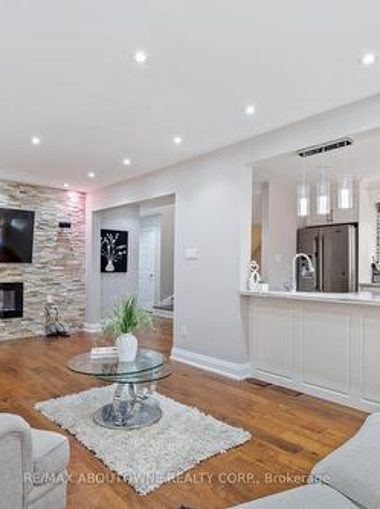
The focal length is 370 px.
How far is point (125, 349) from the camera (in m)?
2.922
